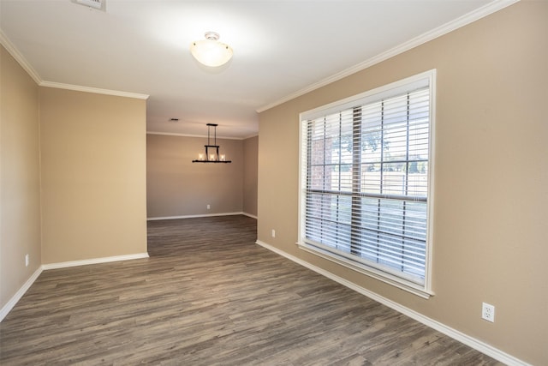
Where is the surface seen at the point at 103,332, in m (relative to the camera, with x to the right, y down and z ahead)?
(-1.46, 1.27, 2.35)

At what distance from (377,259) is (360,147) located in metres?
1.26

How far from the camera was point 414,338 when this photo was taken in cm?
228

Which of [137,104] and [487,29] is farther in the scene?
[137,104]

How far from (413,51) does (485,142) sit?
109 centimetres

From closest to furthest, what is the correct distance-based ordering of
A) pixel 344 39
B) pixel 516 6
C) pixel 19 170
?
pixel 516 6, pixel 344 39, pixel 19 170

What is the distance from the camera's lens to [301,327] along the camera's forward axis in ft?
8.02

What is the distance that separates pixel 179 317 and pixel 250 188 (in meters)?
6.50

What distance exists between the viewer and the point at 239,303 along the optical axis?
289 cm

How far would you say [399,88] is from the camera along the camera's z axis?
2697 millimetres

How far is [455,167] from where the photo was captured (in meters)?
2.25

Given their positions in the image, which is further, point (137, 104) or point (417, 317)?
point (137, 104)

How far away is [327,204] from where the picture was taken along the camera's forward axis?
371 cm

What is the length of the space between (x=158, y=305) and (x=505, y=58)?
3.66 metres

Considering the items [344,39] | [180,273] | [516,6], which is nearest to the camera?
[516,6]

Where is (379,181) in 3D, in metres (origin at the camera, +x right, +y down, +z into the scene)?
(1.12, -0.02, 2.93)

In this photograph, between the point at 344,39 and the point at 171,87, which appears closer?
the point at 344,39

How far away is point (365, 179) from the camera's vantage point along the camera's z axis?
3.11m

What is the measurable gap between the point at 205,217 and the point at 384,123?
268 inches

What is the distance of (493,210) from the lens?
2.04 m

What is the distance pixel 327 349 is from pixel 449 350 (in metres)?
0.93

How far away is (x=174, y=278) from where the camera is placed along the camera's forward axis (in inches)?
141

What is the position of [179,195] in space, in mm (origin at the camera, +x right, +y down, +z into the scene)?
(-2901, 368, 8461)
